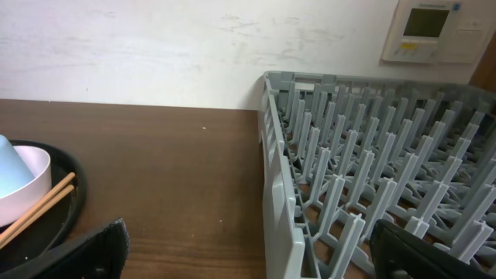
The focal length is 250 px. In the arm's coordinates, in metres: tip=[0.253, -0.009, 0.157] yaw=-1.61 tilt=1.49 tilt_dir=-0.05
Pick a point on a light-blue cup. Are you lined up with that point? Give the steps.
Light-blue cup: at (16, 174)
Going straight down, the gripper lands: below the image
Gap right in the image ≈ -0.264 m
Gap up in the image ≈ 0.167 m
Image right, in the arm's axes = (cos(yaw), sin(yaw)) = (cos(-1.61), sin(-1.61)) = (-0.039, -0.999)
Image up, in the arm's axes = (-sin(yaw), cos(yaw)) = (0.999, -0.039)
Move = gap right · image right + gap up · image up = -0.264 · (-0.039, -0.999) + 0.167 · (0.999, -0.039) = (0.177, 0.257) m
Target = tip + move = (0.253, -0.009) + (0.177, 0.257) = (0.430, 0.248) m
Length of the move = √(0.177² + 0.257²) = 0.312 m
Lined up (within 0.02 m)? 0.312 ≥ 0.02, so no
